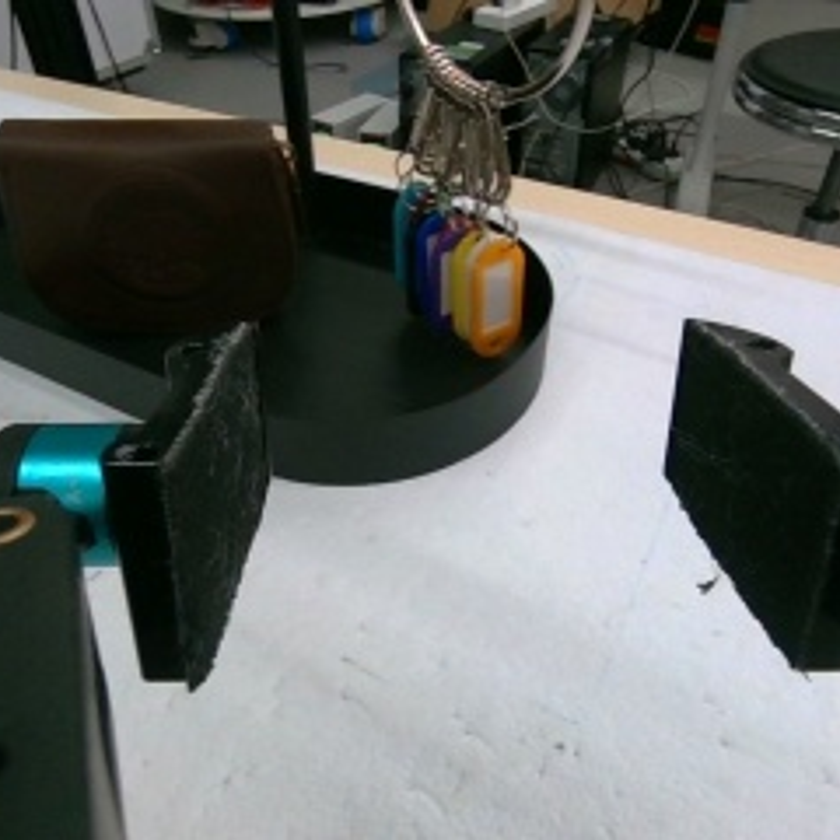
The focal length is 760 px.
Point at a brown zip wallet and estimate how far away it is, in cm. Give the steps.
Position in the image: (148, 201)
Endpoints: (8, 227), (299, 227)
Size in the image = 299 - 8 = 291 px
Actual size: about 10.8 cm
Distance from the camera = focal length * actual size / size in the image = 760 * 10.8 / 291 = 28.2 cm
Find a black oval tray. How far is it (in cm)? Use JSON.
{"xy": [351, 362], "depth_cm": 30.7}
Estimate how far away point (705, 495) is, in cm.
10.3
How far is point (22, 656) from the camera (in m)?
0.058
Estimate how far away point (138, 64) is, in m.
2.393
